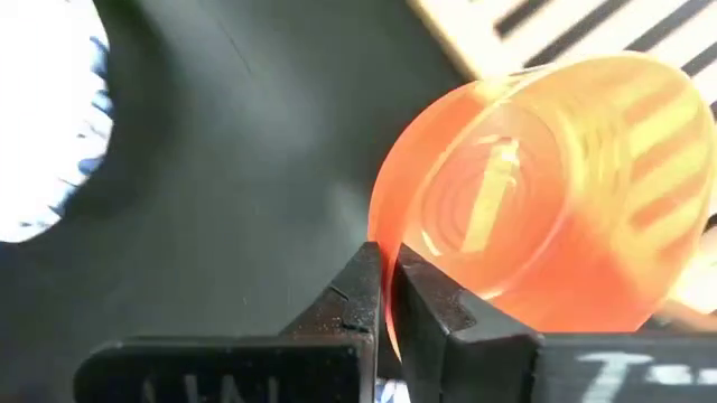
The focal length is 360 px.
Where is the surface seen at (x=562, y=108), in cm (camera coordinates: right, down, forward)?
(7.7, -3.5, 13.5)

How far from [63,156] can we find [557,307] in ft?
0.817

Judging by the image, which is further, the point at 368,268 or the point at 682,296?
the point at 682,296

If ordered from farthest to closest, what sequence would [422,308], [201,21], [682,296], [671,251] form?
[201,21]
[682,296]
[671,251]
[422,308]

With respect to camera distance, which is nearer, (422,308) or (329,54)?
(422,308)

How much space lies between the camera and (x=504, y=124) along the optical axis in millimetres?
138

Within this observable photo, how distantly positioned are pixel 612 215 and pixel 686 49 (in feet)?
0.408

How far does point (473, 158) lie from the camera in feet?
0.460

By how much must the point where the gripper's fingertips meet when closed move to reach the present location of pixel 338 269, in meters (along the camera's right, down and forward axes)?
(-0.022, 0.023, 0.119)

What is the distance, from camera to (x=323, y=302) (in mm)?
69

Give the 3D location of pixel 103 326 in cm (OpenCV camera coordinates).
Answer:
(-17.3, 8.5, 24.8)

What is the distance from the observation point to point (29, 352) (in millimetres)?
255

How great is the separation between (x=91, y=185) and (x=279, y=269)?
0.135 meters

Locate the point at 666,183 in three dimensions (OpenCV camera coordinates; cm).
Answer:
(11.2, -0.7, 13.0)

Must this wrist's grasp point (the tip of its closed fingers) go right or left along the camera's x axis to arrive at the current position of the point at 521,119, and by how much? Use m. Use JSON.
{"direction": "right", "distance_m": 0.052}

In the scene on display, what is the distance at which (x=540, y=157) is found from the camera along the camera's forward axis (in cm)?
14.4

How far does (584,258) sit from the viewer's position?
145 mm

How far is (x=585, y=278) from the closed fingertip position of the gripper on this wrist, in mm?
87

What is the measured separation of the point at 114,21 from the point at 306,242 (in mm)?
179

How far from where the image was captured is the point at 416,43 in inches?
8.18

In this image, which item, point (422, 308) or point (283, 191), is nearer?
point (422, 308)

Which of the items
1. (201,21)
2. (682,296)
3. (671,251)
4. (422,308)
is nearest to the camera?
(422,308)

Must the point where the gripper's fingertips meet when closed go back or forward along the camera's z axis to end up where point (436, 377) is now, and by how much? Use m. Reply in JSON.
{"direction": "back", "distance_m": 0.043}

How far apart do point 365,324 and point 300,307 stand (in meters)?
0.182

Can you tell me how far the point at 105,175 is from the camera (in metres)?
0.234

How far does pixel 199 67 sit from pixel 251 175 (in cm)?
7.2

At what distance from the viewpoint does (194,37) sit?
0.716ft
